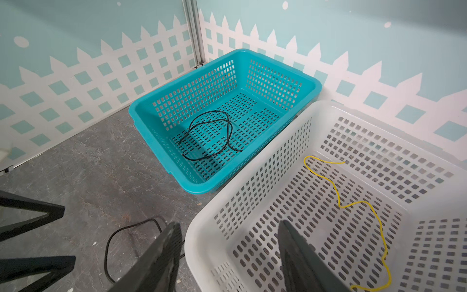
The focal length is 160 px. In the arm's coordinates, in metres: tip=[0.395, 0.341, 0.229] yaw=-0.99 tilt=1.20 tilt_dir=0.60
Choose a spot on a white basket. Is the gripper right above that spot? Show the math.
White basket: at (407, 177)
Where the gripper would land: (233, 269)
Offset right in the picture: about 0.294 m
Offset up in the picture: about 0.109 m
Picture right, in the arm's axes = (cos(yaw), sin(yaw)) = (cos(-0.99), sin(-0.99)) = (0.549, -0.836)
Picture up, in the arm's axes = (-sin(yaw), cos(yaw)) = (0.836, 0.549)
Move = offset right * picture right + offset up * picture up = 0.294 * (0.549, -0.836) + 0.109 * (0.836, 0.549) = (0.253, -0.186) m
Target = tip + move = (0.395, 0.341) + (0.253, -0.186) = (0.648, 0.155) m
Distance to move = sqrt(0.253^2 + (-0.186)^2) = 0.314 m
Lined up (within 0.02 m)? 0.314 >= 0.02, so no
